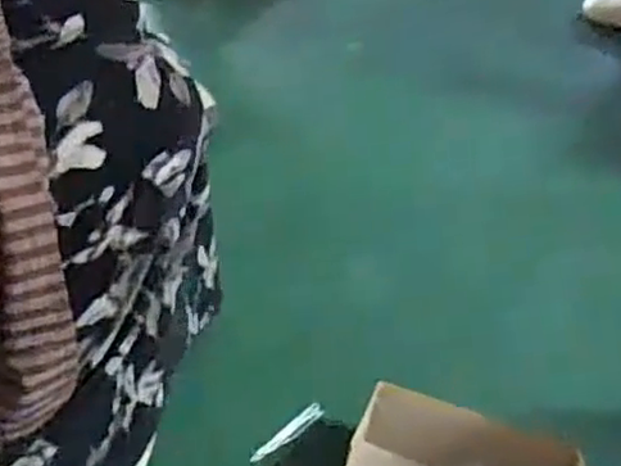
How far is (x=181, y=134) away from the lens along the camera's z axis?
697mm

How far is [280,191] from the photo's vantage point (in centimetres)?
107.4

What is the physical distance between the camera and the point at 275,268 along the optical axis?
1.057 metres

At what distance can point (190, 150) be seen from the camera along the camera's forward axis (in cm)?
70.9

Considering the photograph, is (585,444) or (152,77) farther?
(585,444)

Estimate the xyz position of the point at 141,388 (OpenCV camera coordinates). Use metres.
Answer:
(-0.158, 0.145, 0.788)

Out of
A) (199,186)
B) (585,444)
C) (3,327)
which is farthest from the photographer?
(585,444)

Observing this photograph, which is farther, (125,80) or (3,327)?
(125,80)

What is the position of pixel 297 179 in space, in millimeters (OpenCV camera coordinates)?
(-18, -69, 1079)

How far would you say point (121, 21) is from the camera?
0.745 metres

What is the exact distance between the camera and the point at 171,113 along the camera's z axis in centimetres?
68.5

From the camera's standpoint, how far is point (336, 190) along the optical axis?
1070 millimetres

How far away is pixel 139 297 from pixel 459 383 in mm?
456

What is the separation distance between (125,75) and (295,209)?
440 millimetres

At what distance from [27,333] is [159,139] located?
0.605ft

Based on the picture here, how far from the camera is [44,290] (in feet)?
1.952

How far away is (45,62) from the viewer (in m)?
0.706

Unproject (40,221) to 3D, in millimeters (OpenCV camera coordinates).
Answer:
(-188, -8, 578)

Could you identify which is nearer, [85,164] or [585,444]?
[85,164]

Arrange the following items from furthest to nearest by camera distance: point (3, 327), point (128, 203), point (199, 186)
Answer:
point (199, 186), point (128, 203), point (3, 327)

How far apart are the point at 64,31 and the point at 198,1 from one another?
2.659 ft

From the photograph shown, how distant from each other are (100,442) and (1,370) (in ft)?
0.614

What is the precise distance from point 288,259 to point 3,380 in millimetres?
505
